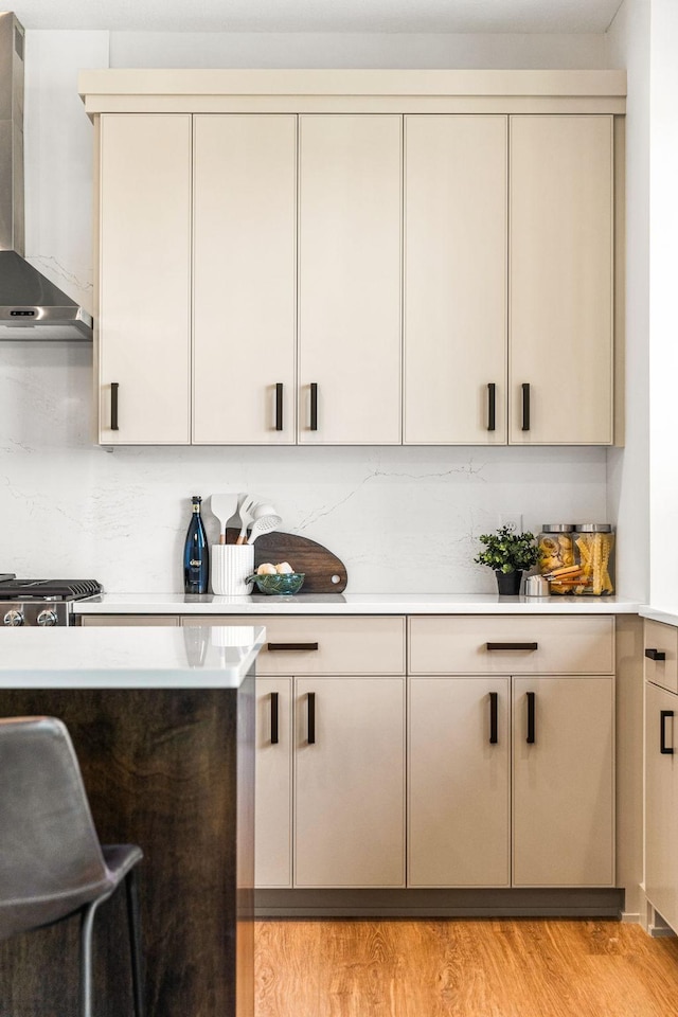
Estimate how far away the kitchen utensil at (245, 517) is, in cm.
336.5
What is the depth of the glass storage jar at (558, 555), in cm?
325.2
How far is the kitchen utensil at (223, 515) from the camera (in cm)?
334.2
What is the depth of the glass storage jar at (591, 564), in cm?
319.9
